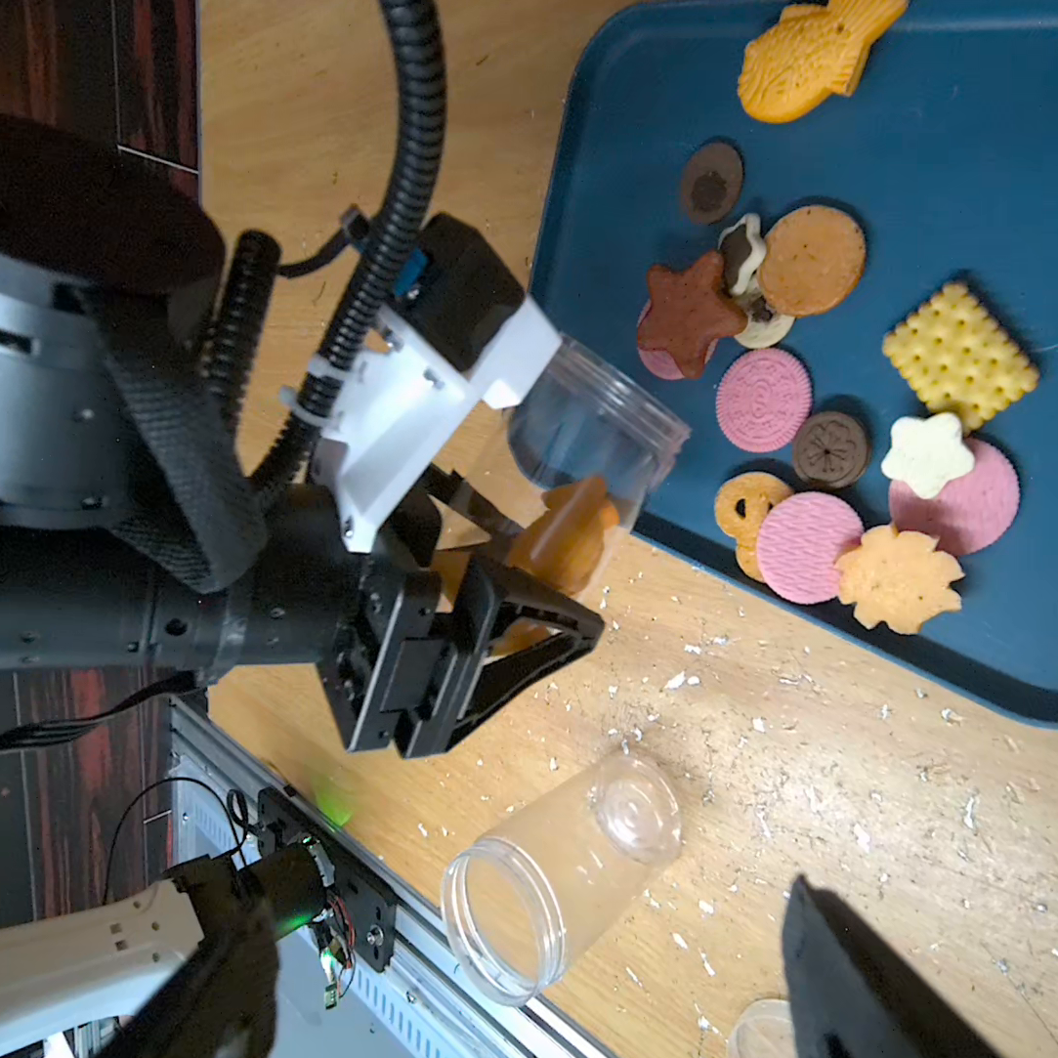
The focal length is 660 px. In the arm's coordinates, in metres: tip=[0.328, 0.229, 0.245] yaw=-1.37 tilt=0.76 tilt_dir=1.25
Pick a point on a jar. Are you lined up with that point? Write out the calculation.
Jar: pixel (594, 430)
Spot straight below the gripper: (882, 641)
Offset right in the picture ≈ -0.072 m
Offset up in the picture ≈ 0.076 m
Picture right, in the arm's axes = (cos(yaw), sin(yaw)) = (cos(-1.37), sin(-1.37)) = (0.199, -0.980)
Picture up, in the arm's axes = (-sin(yaw), cos(yaw)) = (0.980, 0.199)
Move = offset right × picture right + offset up × picture up = -0.072 × (0.199, -0.980) + 0.076 × (0.980, 0.199) = (0.060, 0.086) m
Target = tip + move = (0.328, 0.229) + (0.060, 0.086) = (0.388, 0.315) m
Distance to move = √(0.060² + 0.086²) = 0.105 m
Lined up (within 0.02 m)? 0.105 ≥ 0.02, so no
